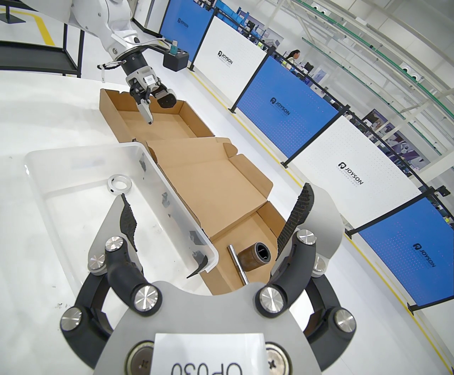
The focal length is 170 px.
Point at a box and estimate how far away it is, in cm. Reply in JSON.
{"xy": [175, 123], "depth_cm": 68.0}
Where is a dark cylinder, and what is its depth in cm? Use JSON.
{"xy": [257, 255], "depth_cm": 38.4}
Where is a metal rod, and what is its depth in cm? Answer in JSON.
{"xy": [231, 249], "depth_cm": 43.2}
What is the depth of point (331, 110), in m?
2.243
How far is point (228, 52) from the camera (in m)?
2.925
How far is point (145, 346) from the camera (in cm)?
5.1
